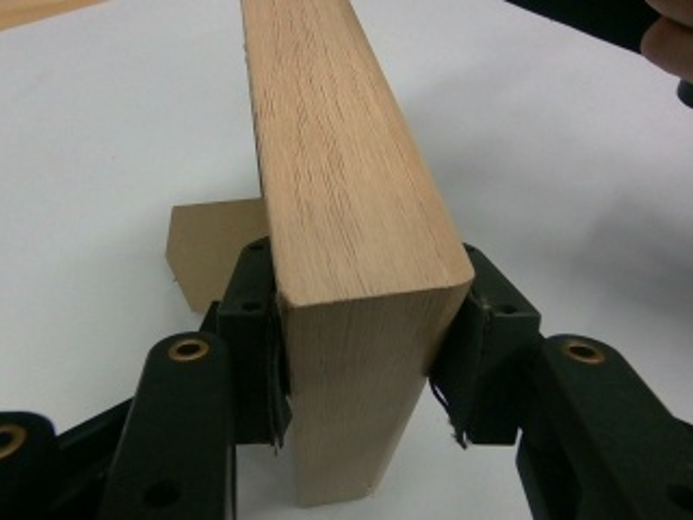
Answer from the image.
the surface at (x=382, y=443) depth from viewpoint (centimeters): 10.8
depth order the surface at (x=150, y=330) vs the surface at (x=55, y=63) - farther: surface at (x=55, y=63)
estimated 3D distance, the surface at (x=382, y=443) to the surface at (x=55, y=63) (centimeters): 31.4
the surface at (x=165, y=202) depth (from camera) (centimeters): 22.7
